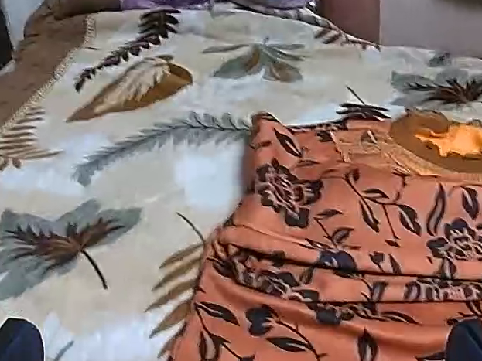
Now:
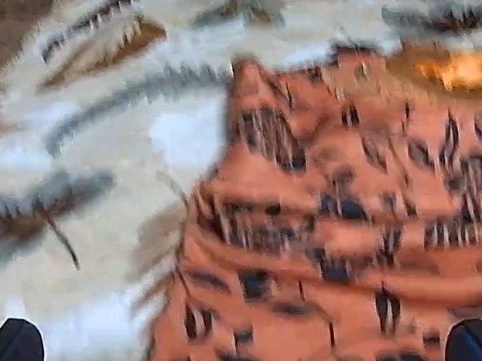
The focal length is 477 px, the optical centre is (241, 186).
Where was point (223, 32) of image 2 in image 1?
[245, 83]
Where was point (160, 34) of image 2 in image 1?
[187, 79]
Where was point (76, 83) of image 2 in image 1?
[106, 117]
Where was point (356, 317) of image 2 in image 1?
[340, 353]
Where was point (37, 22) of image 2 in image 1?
[70, 51]
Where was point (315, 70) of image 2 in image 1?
[325, 129]
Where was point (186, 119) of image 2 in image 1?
[206, 164]
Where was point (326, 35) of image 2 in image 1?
[338, 93]
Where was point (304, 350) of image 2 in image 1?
out of view
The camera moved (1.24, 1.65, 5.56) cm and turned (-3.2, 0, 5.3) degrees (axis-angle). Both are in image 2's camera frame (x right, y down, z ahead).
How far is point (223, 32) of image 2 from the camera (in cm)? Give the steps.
Match in image 1: (245, 83)
Lens distortion: too large to triangulate
Depth ≈ 56.7 cm
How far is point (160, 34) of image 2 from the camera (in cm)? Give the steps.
Match in image 1: (187, 79)
Lens distortion: too large to triangulate
Depth ≈ 56.0 cm
